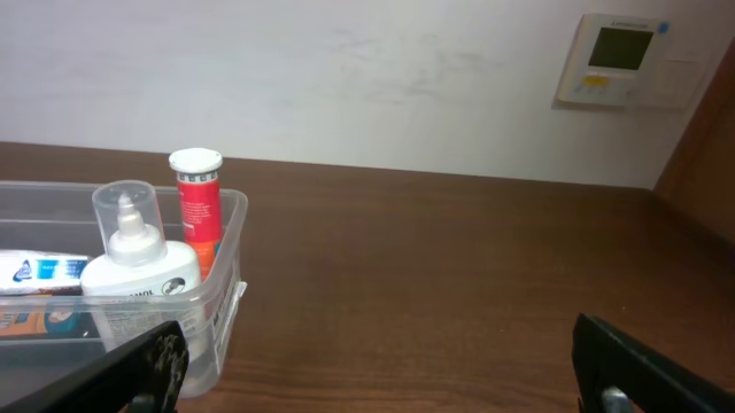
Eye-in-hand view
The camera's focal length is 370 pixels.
Which one is more distant from the lens: the container @ (233, 218) or the surface at (530, 75)? surface at (530, 75)
What's the range from the camera to the white bottle @ (138, 271)? Measure in cm. 21
Is the wall thermostat @ (621, 60) in excess of 110cm from the lens? True or false? False.
What depth would a depth sensor at the camera report for the surface at (634, 157)? Measure in cm. 63
From the camera, how far is the surface at (720, 207)? Measure in cm. 54
